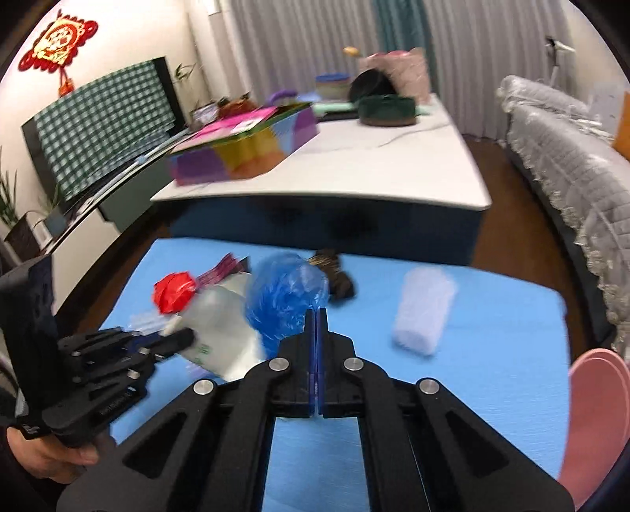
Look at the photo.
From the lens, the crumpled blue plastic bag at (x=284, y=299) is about 14 cm away.
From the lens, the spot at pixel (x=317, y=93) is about 65 cm away.
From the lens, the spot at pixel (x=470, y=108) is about 133 cm away.
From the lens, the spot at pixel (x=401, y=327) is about 20 cm away.
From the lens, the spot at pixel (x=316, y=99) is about 66 cm away.
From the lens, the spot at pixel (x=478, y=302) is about 22 cm away.
